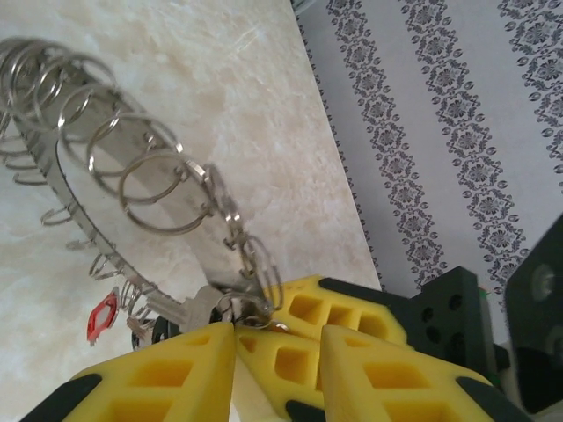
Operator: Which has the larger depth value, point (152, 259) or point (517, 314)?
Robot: point (152, 259)
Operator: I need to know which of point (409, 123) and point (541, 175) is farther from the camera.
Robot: point (409, 123)
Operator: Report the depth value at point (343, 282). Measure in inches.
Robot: 5.1
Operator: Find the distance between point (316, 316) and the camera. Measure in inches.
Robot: 4.8
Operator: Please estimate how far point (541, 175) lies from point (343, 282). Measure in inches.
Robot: 23.0
